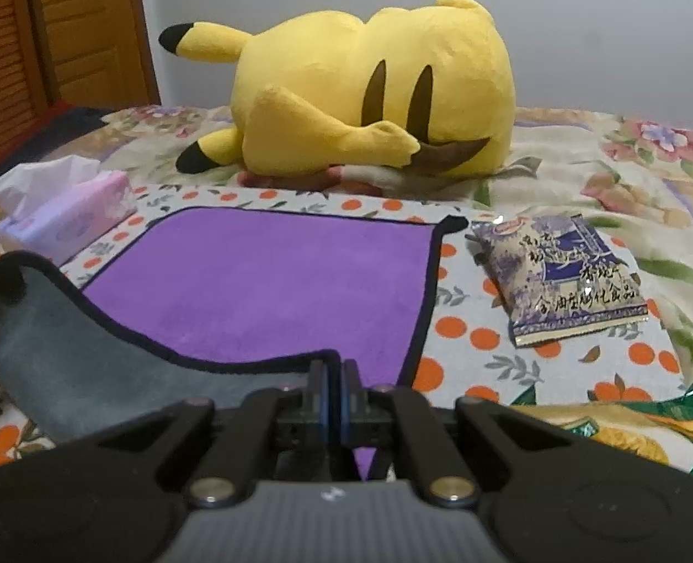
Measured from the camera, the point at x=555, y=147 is 0.58 meters away.
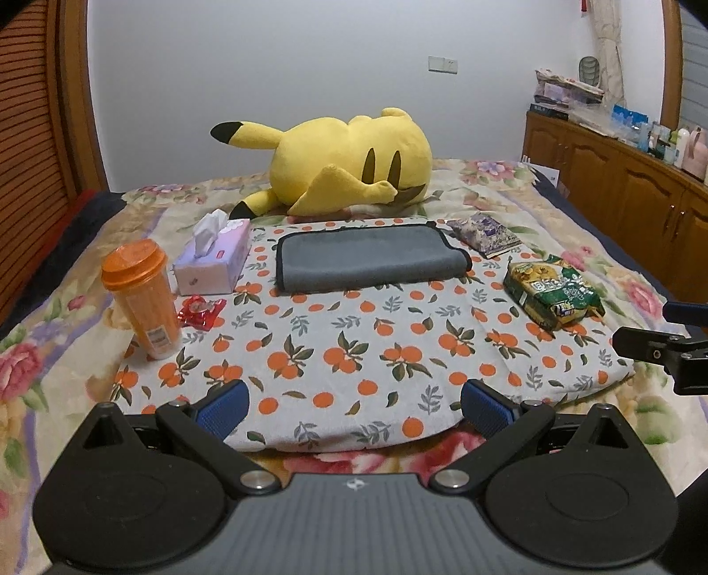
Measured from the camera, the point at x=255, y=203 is 0.74 meters away.
